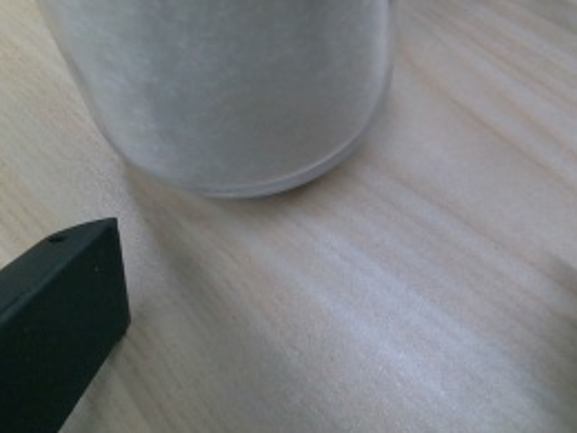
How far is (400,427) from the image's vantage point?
3.56 inches

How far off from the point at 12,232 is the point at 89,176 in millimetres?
21

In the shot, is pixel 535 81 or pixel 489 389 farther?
pixel 535 81

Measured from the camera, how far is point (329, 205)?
0.114 metres

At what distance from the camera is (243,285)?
105 millimetres

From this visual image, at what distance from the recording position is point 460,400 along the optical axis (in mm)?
92

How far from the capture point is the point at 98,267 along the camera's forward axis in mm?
77

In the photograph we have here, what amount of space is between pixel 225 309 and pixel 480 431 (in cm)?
5.5

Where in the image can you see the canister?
[211, 61]

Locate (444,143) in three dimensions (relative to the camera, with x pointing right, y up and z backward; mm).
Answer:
(40, 19, -120)

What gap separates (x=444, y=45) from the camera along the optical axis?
13.7 centimetres

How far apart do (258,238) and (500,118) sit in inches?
2.79

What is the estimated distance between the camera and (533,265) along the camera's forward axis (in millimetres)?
104

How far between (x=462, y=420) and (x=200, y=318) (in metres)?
0.055

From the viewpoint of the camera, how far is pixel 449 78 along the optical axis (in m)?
0.131

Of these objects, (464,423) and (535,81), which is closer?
(464,423)

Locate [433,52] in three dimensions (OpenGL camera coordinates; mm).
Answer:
(42, 47, -136)
